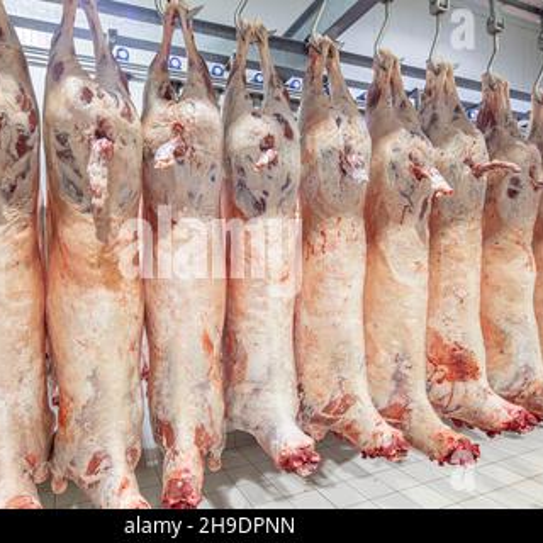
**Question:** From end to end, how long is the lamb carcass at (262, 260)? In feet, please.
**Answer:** 3.9

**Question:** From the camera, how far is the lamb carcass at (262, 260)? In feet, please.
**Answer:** 4.5

